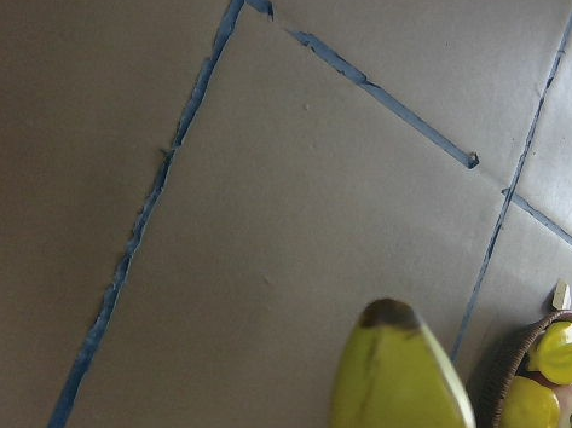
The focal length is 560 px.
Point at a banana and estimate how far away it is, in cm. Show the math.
Pixel: (400, 412)
Edges: (334, 387), (462, 387)
Span in the image = 462 - 334 = 128 px
Actual span ~ 5.8 cm
Distance = focal length * actual span / span in the image = 560 * 5.8 / 128 = 25.4 cm
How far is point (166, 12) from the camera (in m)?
0.310
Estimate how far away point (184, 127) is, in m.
0.331
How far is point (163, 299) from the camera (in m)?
0.343
